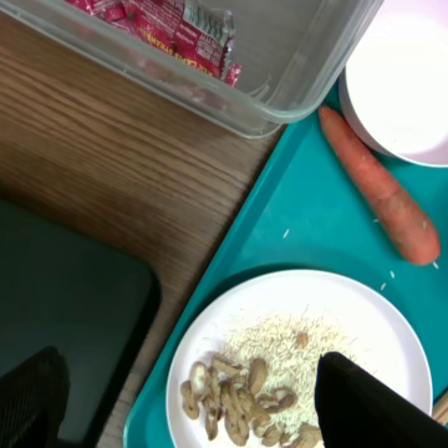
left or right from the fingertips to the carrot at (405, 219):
Right.
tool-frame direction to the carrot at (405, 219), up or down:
Down.
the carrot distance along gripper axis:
0.17 meters.
